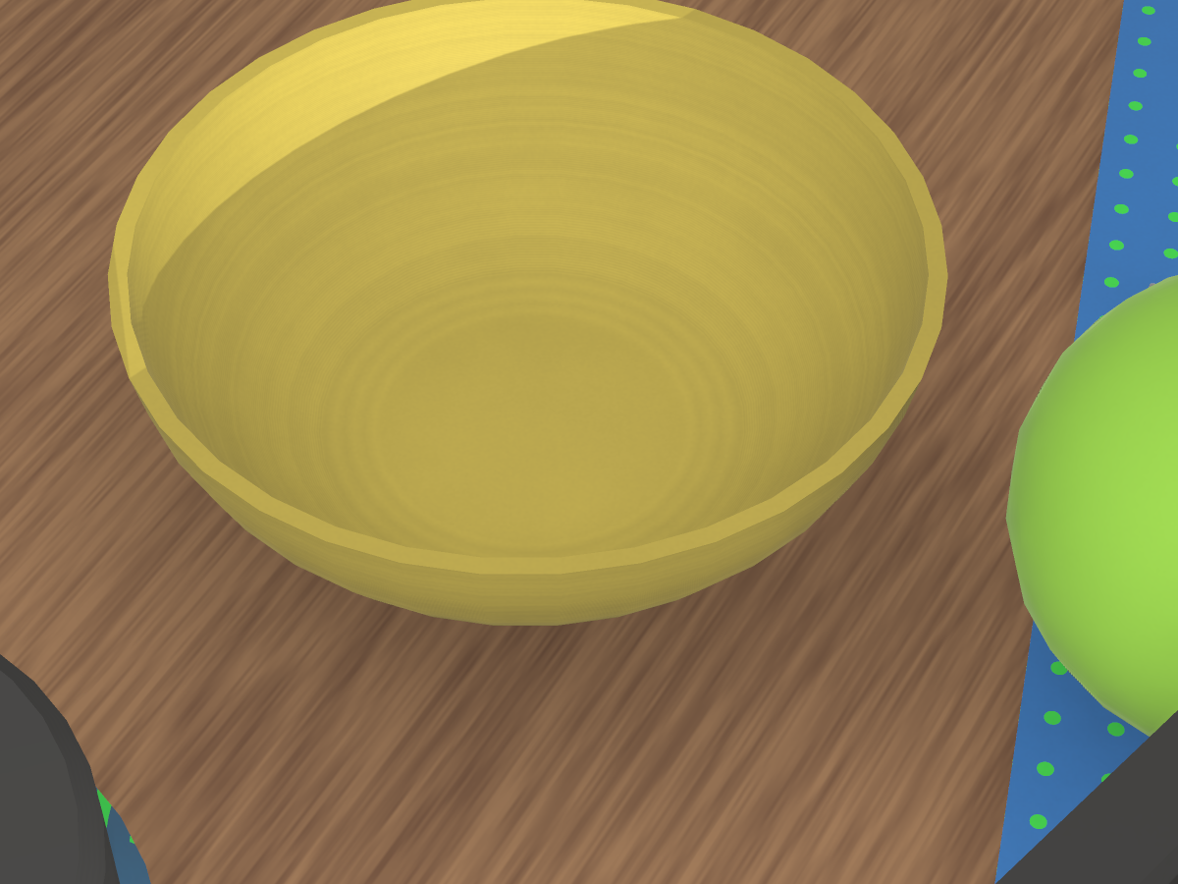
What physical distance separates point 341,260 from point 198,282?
31 mm

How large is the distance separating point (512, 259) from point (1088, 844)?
23.6 cm

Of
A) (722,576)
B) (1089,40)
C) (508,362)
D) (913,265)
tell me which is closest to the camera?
(722,576)

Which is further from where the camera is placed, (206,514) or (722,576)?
(206,514)

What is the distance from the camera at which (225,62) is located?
514mm

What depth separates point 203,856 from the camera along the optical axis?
39.3cm

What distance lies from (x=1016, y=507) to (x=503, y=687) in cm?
8.5

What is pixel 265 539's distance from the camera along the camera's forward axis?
391 millimetres

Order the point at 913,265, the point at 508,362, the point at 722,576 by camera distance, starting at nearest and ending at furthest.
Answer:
the point at 722,576 < the point at 913,265 < the point at 508,362

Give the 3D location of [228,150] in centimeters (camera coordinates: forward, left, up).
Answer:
(44.4, 6.1, 4.9)

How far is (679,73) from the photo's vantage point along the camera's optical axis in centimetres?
45.9

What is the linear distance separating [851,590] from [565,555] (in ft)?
0.153

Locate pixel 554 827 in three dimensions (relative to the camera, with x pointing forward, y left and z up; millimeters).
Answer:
(396, 5, -58)

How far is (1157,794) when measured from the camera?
10.05 inches

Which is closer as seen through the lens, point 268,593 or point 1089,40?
point 268,593

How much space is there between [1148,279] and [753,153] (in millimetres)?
76

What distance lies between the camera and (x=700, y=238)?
0.463 meters

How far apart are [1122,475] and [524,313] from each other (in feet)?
0.433

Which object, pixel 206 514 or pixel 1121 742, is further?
pixel 206 514

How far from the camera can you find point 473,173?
0.468 m

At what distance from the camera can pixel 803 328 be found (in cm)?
44.6

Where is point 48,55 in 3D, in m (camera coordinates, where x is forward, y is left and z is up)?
(0.516, 0.106, 0.075)

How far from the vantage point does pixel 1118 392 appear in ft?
1.218
